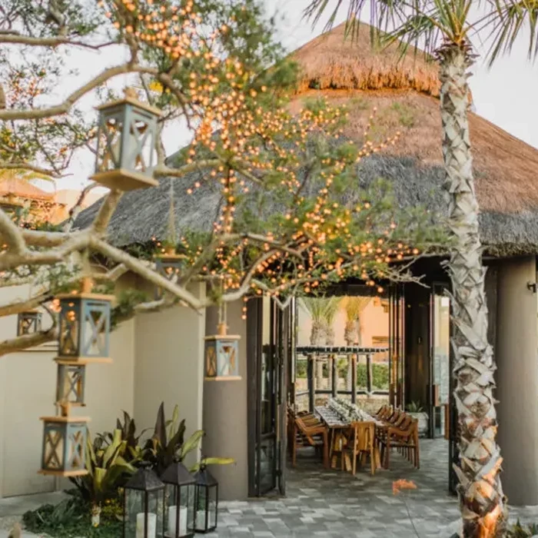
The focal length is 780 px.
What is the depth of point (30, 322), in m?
5.56
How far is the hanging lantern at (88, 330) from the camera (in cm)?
366.4
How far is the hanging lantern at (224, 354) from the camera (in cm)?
479.3
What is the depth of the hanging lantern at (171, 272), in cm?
507.8
